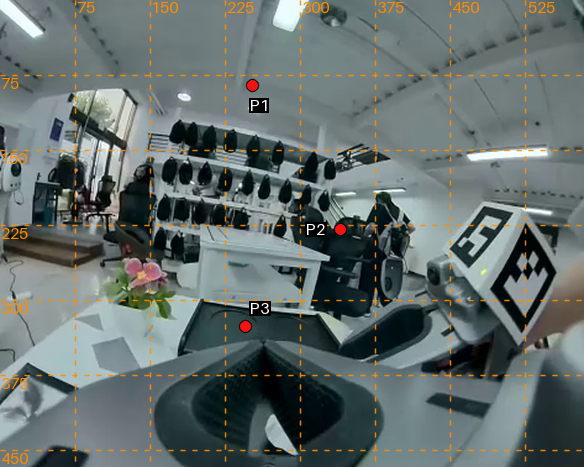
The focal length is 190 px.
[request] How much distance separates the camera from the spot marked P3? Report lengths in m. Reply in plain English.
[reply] Estimated at 0.28 meters.
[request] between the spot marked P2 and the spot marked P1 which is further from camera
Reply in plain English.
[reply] It's the spot marked P1.
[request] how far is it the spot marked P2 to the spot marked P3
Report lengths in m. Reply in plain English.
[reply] Looks like 1.52 meters.
